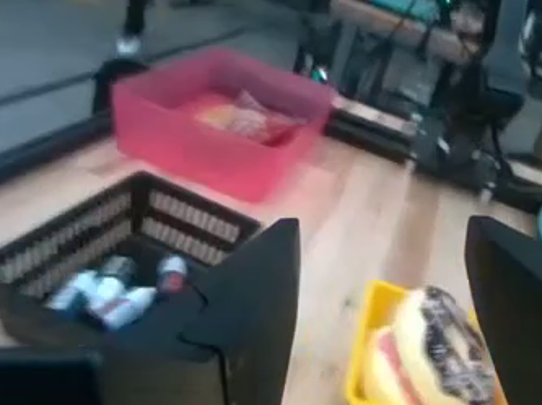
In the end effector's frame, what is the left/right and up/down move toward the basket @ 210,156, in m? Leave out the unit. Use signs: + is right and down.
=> (-0.141, 0.129)
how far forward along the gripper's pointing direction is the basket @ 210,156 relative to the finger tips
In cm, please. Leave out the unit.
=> 38.5
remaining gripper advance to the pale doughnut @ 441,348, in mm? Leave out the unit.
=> 139
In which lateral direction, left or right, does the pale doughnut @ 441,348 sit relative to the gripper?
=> right
